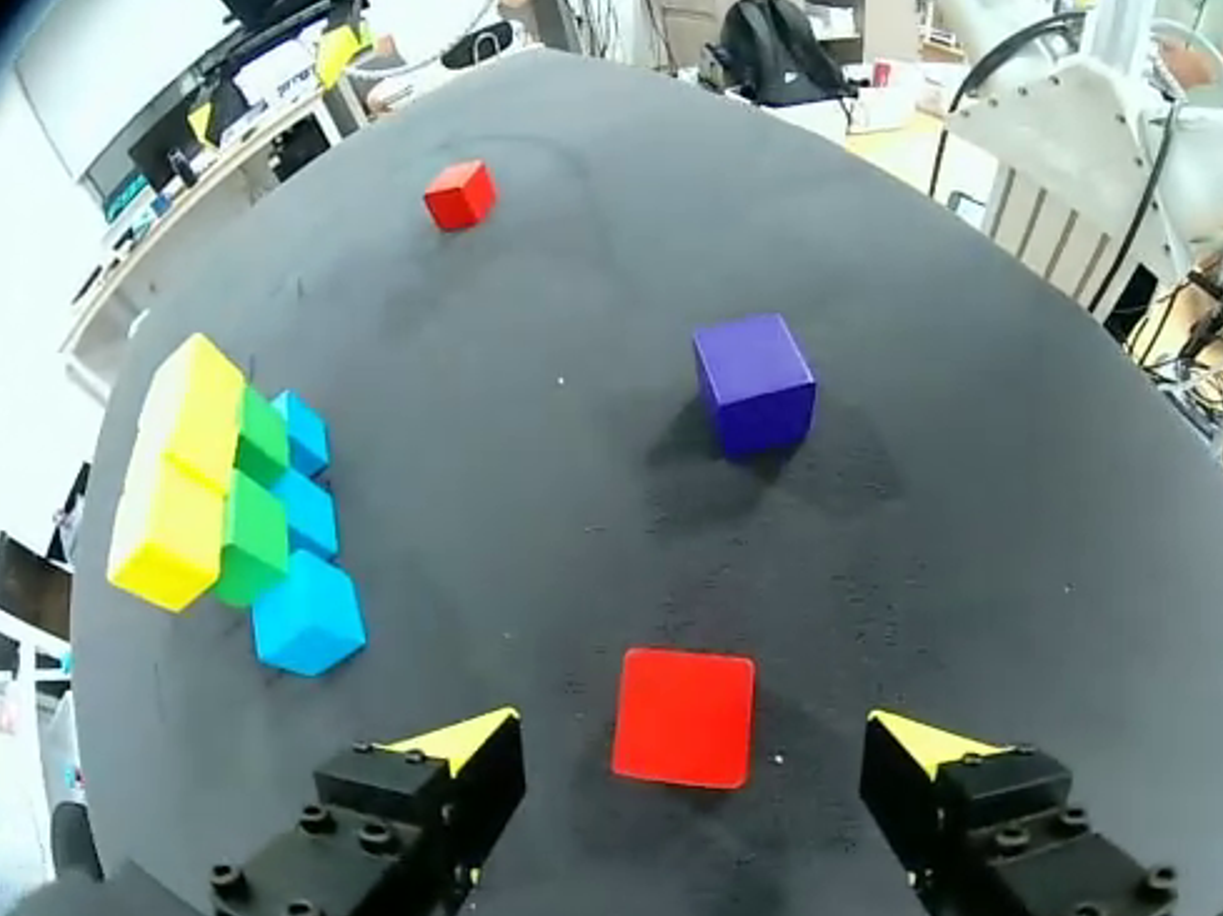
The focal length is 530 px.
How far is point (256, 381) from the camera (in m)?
0.23
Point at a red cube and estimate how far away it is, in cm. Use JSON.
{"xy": [684, 724], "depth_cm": 11.1}
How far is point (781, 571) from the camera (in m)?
0.15
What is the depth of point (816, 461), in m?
0.17
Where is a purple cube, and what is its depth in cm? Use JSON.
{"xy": [756, 386], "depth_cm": 14.6}
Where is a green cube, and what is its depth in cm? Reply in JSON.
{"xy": [256, 519], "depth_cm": 13.0}
